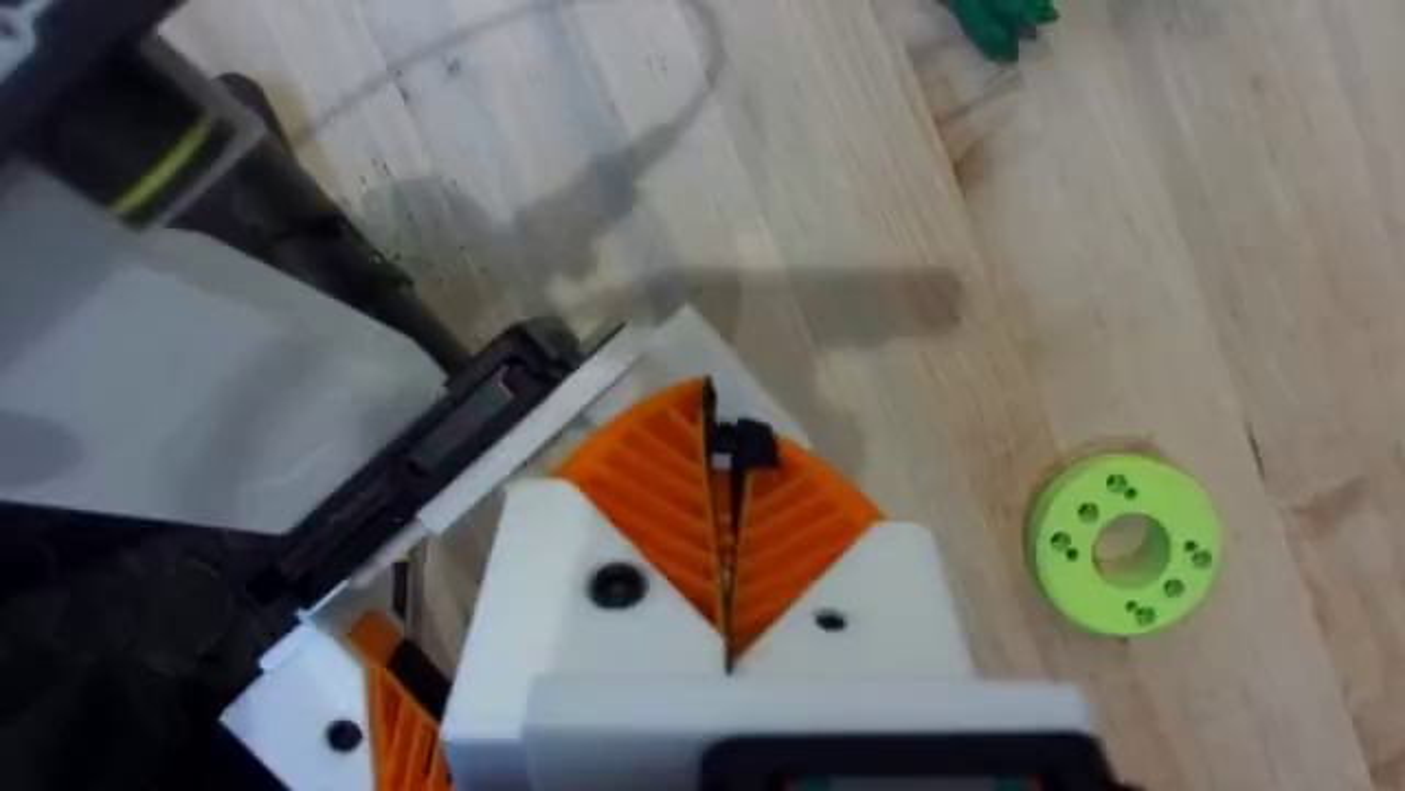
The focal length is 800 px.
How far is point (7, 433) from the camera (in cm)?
13.3
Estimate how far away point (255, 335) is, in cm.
15.4
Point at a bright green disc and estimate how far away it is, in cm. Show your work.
Pixel: (1125, 526)
Endpoints: (1028, 546), (1219, 546)
Size in pixels = 1219 - 1028 = 191 px
Physical size ~ 9.0 cm
Distance = focal length * physical size / size in pixels = 800 * 9.0 / 191 = 37.7 cm
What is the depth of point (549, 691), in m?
0.11
